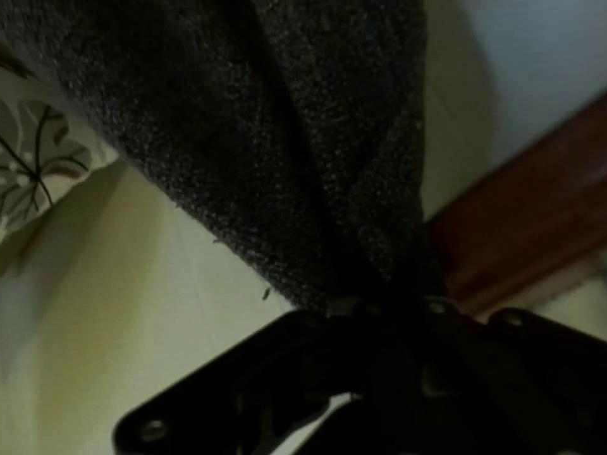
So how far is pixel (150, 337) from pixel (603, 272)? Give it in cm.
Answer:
Straight line: 37.7 centimeters.
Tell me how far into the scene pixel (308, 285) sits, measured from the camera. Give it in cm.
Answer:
15.5 centimeters.
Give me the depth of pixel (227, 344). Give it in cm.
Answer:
36.9 centimeters or so.
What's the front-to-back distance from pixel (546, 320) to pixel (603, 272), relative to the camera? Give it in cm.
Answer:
About 7.9 centimeters further away.
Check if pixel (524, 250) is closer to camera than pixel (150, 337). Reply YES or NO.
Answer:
YES
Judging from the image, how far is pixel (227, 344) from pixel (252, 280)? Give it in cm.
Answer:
roughly 5.8 centimeters
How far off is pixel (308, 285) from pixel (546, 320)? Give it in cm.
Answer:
It comes to 7.0 centimeters.
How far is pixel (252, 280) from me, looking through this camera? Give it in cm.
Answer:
Somewhere near 35.5 centimeters.
